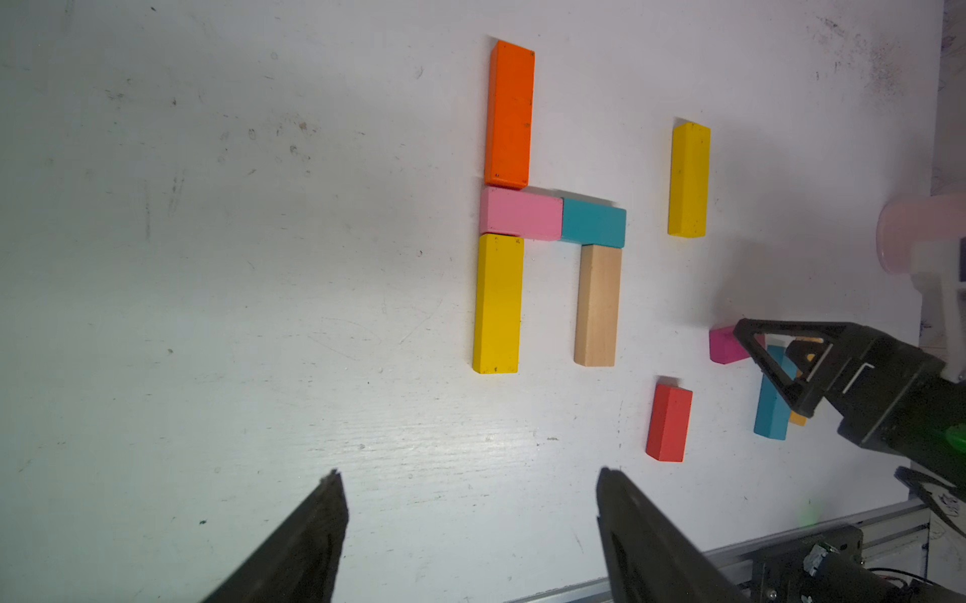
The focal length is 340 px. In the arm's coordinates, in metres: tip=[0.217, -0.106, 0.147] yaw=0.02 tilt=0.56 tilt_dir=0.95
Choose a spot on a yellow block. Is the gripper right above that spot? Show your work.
Yellow block: at (501, 249)
Spot straight below the gripper: (405, 373)
Gap right in the image ≈ 0.063 m
Gap up in the image ≈ 0.077 m
Image right, in the arm's axes = (cos(yaw), sin(yaw)) = (cos(0.02), sin(0.02)) = (1.000, 0.020)
Image up, in the arm's axes = (-sin(yaw), cos(yaw)) = (-0.020, 1.000)
Move = gap right × image right + gap up × image up = 0.063 × (1.000, 0.020) + 0.077 × (-0.020, 1.000) = (0.061, 0.078) m
Goal = tip + move = (0.217, -0.106) + (0.061, 0.078) = (0.278, -0.028) m
Length of the move = √(0.061² + 0.078²) = 0.099 m
Lined up (within 0.02 m)? 0.099 ≥ 0.02, so no
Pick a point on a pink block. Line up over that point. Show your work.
Pink block: at (521, 214)
Spot straight below the gripper: (405, 373)
Gap right in the image ≈ 0.077 m
Gap up in the image ≈ 0.099 m
Image right, in the arm's axes = (cos(yaw), sin(yaw)) = (cos(0.02), sin(0.02)) = (1.000, 0.020)
Image up, in the arm's axes = (-sin(yaw), cos(yaw)) = (-0.020, 1.000)
Move = gap right × image right + gap up × image up = 0.077 × (1.000, 0.020) + 0.099 × (-0.020, 1.000) = (0.075, 0.101) m
Goal = tip + move = (0.217, -0.106) + (0.075, 0.101) = (0.292, -0.005) m
Length of the move = √(0.075² + 0.101²) = 0.126 m
Already lined up (within 0.02 m)? 0.126 ≥ 0.02, so no
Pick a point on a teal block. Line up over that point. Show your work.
Teal block: at (595, 224)
Spot straight below the gripper: (405, 373)
Gap right in the image ≈ 0.141 m
Gap up in the image ≈ 0.097 m
Image right, in the arm's axes = (cos(yaw), sin(yaw)) = (cos(0.02), sin(0.02)) = (1.000, 0.020)
Image up, in the arm's axes = (-sin(yaw), cos(yaw)) = (-0.020, 1.000)
Move = gap right × image right + gap up × image up = 0.141 × (1.000, 0.020) + 0.097 × (-0.020, 1.000) = (0.139, 0.100) m
Goal = tip + move = (0.217, -0.106) + (0.139, 0.100) = (0.356, -0.006) m
Length of the move = √(0.139² + 0.100²) = 0.171 m
Already lined up (within 0.02 m)? 0.171 ≥ 0.02, so no
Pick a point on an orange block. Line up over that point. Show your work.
Orange block: at (511, 59)
Spot straight below the gripper: (405, 373)
Gap right in the image ≈ 0.071 m
Gap up in the image ≈ 0.198 m
Image right, in the arm's axes = (cos(yaw), sin(yaw)) = (cos(0.02), sin(0.02)) = (1.000, 0.020)
Image up, in the arm's axes = (-sin(yaw), cos(yaw)) = (-0.020, 1.000)
Move = gap right × image right + gap up × image up = 0.071 × (1.000, 0.020) + 0.198 × (-0.020, 1.000) = (0.067, 0.199) m
Goal = tip + move = (0.217, -0.106) + (0.067, 0.199) = (0.284, 0.093) m
Length of the move = √(0.067² + 0.199²) = 0.210 m
Already lined up (within 0.02 m)? 0.210 ≥ 0.02, so no
